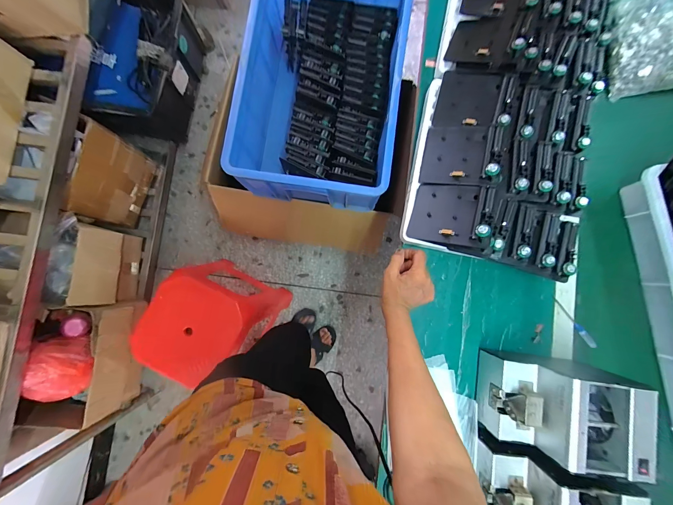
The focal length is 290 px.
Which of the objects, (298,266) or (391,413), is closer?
(391,413)

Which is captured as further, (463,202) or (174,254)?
(174,254)

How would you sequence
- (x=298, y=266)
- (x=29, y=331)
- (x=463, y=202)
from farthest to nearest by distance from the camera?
(x=298, y=266) > (x=29, y=331) > (x=463, y=202)

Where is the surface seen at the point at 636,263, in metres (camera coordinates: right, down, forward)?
(0.592, 0.022, 0.565)

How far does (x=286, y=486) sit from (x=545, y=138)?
0.642m

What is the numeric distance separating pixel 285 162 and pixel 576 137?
597 mm

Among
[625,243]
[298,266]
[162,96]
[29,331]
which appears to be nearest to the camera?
[625,243]

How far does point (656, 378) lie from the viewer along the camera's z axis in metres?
0.581

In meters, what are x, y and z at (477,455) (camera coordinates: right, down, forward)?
(0.241, 0.346, 0.489)

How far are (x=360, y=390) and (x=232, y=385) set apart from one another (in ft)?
2.877

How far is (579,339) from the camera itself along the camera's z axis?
0.553 m

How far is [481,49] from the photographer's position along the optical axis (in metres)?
0.522

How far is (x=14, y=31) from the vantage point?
0.672m

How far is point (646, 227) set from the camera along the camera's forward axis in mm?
530

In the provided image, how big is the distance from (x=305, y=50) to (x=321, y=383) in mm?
1089

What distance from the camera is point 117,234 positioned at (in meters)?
0.887

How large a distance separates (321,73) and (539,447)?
33.65 inches

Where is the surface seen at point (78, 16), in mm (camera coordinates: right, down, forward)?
(-634, -578, 702)

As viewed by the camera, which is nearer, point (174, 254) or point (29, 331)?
point (29, 331)

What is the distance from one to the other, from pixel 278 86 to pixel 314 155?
33.0 centimetres

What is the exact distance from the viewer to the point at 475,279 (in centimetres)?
55.0

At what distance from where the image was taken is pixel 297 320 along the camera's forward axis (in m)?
1.162

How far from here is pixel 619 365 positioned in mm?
647
